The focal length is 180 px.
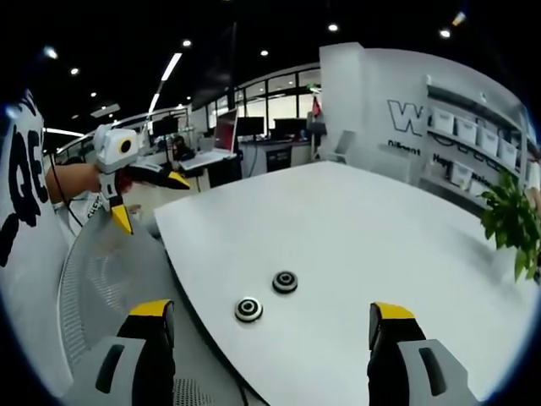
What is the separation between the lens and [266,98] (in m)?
3.83

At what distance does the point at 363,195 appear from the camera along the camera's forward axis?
0.67 metres

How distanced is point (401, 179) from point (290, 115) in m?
3.34

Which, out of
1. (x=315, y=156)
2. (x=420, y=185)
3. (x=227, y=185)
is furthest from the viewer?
(x=315, y=156)

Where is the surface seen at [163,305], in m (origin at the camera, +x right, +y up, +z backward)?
(-0.071, -0.059, -0.091)

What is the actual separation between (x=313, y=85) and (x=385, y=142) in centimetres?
200.6

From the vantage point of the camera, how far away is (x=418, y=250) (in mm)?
356

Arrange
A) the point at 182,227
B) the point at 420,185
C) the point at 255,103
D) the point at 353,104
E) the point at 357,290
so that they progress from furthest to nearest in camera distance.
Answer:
the point at 255,103 > the point at 353,104 > the point at 420,185 > the point at 182,227 > the point at 357,290

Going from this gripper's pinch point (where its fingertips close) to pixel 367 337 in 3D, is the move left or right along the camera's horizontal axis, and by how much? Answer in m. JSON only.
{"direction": "right", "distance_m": 0.139}

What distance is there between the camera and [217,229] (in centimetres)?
46.3

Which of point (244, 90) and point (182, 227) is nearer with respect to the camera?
point (182, 227)

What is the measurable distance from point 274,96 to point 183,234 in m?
4.38

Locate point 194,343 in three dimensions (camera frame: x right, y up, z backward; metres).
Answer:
(-0.116, -0.194, -0.201)

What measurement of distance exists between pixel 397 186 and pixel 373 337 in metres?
1.01

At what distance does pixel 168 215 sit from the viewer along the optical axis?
1.786 feet

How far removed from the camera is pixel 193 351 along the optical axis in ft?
0.61

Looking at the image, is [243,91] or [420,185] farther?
[243,91]

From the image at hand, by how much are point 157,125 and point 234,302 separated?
393.8 centimetres

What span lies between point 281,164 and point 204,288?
2.33m

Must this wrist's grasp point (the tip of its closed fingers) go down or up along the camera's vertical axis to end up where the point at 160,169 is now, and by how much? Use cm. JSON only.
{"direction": "up", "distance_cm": 14.6}

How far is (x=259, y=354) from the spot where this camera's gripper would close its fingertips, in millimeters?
143

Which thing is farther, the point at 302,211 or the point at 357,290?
the point at 302,211

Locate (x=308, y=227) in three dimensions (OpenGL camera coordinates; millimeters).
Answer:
(98, -31, -471)

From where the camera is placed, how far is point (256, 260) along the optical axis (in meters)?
0.36

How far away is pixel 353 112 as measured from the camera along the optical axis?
2.02m

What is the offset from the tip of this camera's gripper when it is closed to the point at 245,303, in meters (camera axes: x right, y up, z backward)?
(-0.044, -0.071, -0.120)

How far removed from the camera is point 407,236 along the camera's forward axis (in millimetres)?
416
